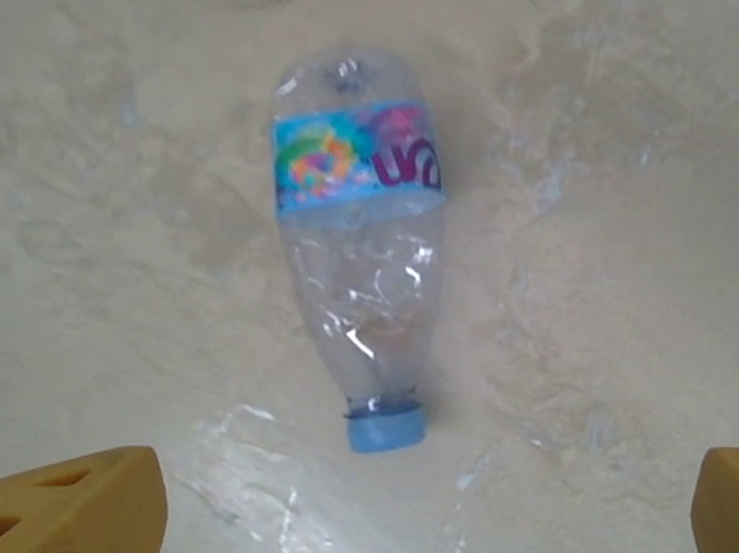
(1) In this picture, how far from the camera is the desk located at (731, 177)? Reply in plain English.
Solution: About 26.9 cm.
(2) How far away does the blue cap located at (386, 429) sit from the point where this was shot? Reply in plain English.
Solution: Somewhere near 26.2 cm.
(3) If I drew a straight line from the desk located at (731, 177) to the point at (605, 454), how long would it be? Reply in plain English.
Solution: Estimated: 12.9 cm.
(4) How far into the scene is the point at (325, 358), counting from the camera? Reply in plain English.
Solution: Approximately 27.6 cm.
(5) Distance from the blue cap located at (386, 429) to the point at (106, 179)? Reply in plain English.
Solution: I get 20.3 cm.
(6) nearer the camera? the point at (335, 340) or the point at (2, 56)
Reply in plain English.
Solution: The point at (335, 340) is closer to the camera.
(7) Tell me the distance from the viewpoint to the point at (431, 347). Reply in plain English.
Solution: Estimated at 29.5 cm.
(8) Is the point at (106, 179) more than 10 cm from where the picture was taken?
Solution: Yes
